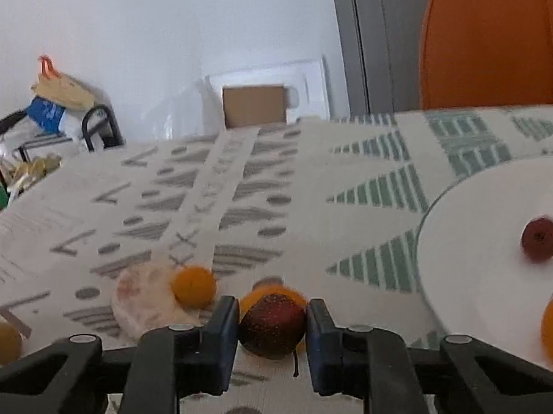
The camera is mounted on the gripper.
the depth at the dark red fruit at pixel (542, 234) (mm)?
~223 millimeters
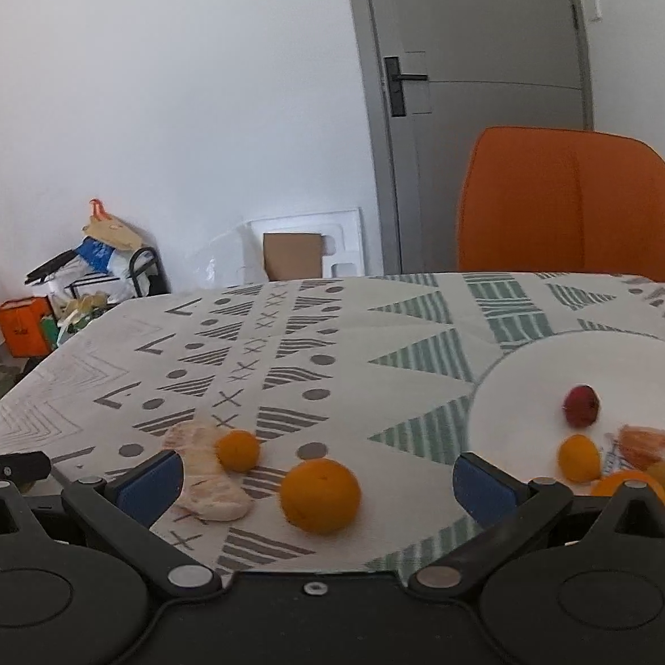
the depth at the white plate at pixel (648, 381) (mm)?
~210 millimeters
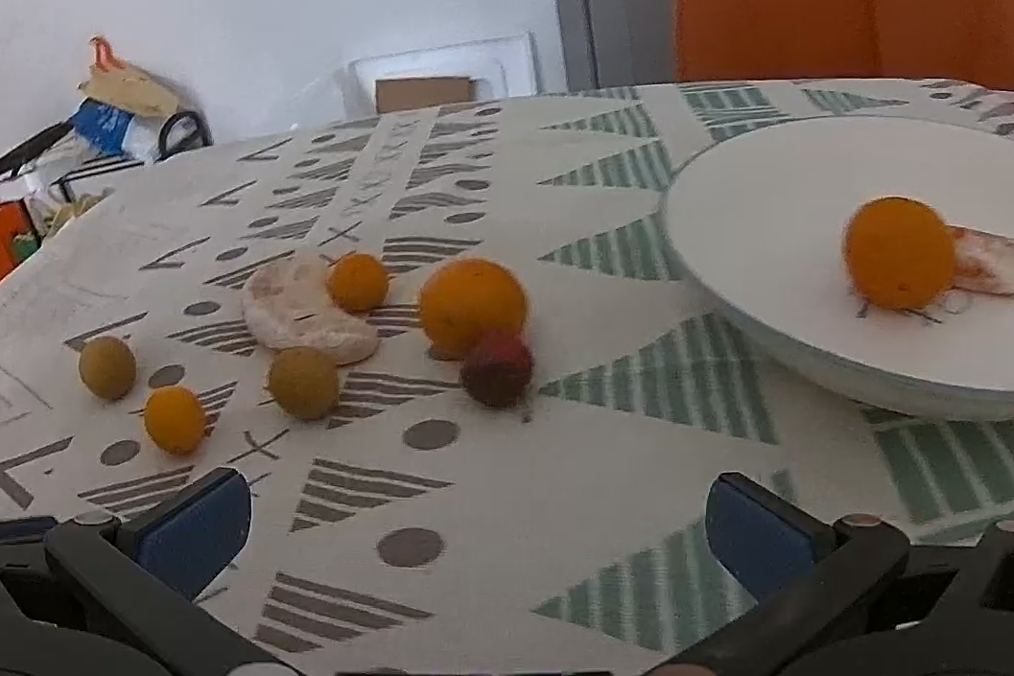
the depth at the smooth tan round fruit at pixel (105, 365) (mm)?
~271 millimeters
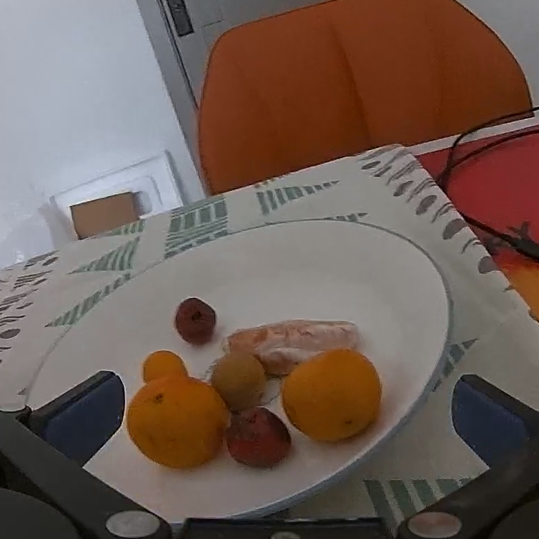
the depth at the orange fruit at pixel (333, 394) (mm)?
~182 millimeters
